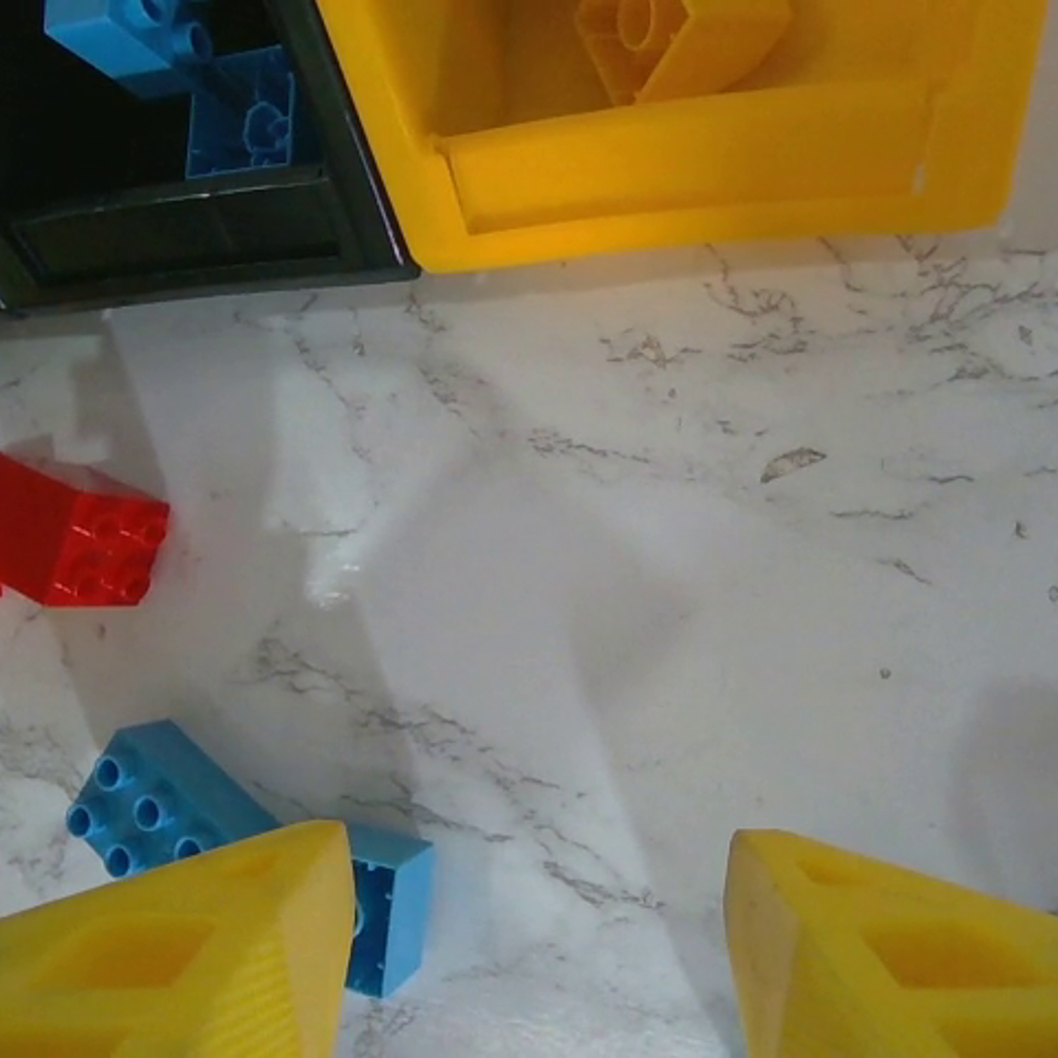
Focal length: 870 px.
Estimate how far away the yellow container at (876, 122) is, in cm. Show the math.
True size: about 12.0 cm
Opposite edges: (369, 135), (1019, 135)
Size in the image = 1019 - 369 = 650 px
Distance = focal length * true size / size in the image = 870 * 12.0 / 650 = 16.1 cm
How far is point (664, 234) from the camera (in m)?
0.179
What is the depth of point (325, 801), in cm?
23.0
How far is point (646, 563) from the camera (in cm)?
20.6
